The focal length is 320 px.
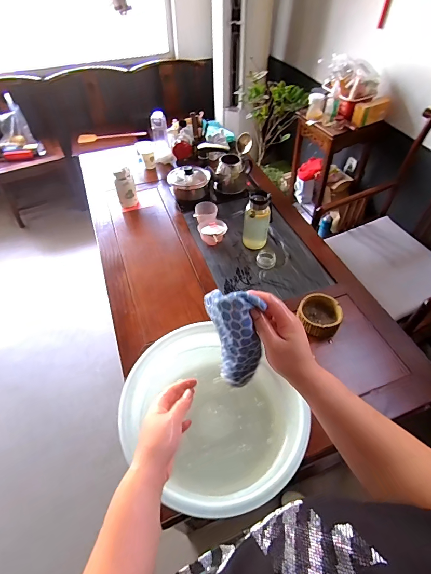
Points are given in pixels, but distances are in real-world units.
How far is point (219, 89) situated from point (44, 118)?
1.158 m

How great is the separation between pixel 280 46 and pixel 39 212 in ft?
6.399

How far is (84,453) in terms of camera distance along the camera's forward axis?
1406 millimetres

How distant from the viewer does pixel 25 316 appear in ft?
5.779

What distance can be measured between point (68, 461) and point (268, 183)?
1.459 metres

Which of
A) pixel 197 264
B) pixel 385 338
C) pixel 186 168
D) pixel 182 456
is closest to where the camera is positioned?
pixel 182 456

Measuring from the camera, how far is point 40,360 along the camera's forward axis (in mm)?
1470

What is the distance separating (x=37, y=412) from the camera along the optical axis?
137.3 cm

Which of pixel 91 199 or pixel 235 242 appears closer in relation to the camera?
pixel 235 242

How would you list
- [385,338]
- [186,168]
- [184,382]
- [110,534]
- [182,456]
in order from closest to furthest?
1. [110,534]
2. [184,382]
3. [182,456]
4. [385,338]
5. [186,168]

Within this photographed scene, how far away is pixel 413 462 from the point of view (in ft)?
1.245

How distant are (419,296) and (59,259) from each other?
202.2 cm

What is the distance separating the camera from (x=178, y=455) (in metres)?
0.609

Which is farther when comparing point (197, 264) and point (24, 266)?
point (24, 266)

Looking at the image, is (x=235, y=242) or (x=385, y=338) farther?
(x=235, y=242)

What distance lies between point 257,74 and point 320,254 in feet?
3.389

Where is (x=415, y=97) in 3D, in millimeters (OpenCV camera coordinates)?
(1012, -959, 1607)

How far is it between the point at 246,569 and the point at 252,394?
450 mm

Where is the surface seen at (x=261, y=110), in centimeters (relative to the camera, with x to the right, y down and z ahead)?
(23.5, -90.2, 161.8)

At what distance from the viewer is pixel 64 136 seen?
2139 mm

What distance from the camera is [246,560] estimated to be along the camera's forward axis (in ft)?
0.955

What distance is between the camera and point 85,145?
6.697 ft

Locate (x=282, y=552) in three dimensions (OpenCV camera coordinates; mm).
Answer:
(59, 234, 279)
